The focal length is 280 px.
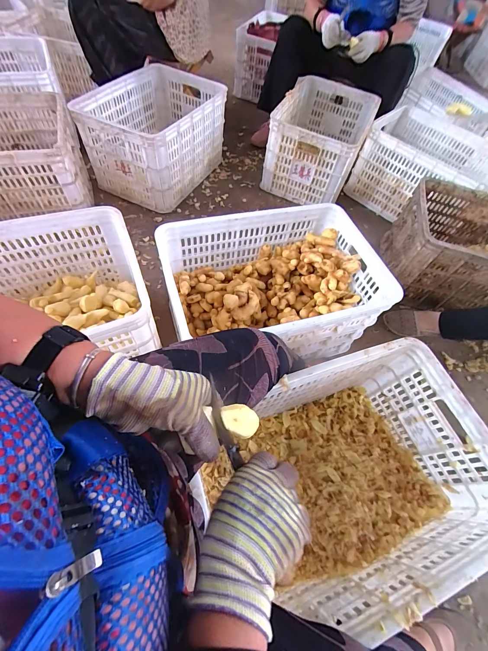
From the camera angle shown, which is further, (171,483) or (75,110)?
(75,110)

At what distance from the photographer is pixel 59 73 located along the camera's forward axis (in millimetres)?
1214

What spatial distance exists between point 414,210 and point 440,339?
44.6 cm

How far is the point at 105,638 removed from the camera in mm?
176

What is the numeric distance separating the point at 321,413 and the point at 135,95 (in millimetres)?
1368

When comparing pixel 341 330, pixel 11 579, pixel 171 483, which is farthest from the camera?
pixel 341 330

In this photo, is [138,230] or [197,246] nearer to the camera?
[197,246]

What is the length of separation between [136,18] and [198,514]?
1.572 meters

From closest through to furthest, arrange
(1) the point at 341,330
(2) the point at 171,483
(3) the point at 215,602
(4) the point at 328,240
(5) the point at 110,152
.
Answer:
(3) the point at 215,602, (2) the point at 171,483, (1) the point at 341,330, (4) the point at 328,240, (5) the point at 110,152

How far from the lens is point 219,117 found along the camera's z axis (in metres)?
1.146

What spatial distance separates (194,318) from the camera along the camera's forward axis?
81.2 cm

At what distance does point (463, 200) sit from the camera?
985mm

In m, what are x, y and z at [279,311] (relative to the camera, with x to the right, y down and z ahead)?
(0.103, -0.041, 0.818)

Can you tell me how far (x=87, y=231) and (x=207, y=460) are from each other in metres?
0.689

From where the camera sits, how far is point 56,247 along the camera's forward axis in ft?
2.361

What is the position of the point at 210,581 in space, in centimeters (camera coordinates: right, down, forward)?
(-2.8, 21.0, 23.3)

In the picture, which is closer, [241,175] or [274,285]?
[274,285]

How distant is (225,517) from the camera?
0.254 meters

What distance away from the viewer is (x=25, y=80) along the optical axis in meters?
0.986

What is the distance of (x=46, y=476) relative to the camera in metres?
0.163

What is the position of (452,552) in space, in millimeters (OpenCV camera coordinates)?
(331, 362, 450)

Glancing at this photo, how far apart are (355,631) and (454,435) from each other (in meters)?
0.385

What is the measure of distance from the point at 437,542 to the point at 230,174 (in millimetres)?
1398
